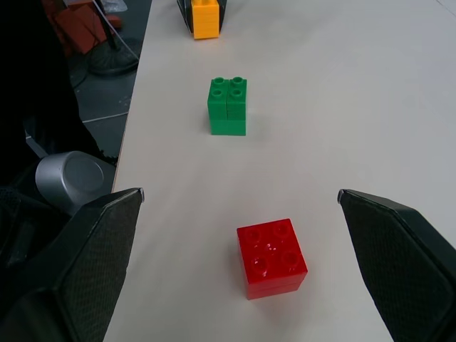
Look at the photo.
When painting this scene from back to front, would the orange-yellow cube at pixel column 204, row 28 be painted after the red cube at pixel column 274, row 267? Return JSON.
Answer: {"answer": "no"}
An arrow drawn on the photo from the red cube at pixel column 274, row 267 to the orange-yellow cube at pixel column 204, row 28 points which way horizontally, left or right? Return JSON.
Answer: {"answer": "left"}
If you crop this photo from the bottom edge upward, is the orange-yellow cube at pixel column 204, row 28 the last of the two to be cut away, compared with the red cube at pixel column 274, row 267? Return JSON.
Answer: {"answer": "yes"}
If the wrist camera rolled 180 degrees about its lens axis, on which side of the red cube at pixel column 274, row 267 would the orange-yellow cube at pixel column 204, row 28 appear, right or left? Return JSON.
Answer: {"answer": "right"}
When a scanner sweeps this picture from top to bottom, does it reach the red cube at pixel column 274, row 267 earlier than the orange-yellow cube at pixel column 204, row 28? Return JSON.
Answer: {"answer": "no"}
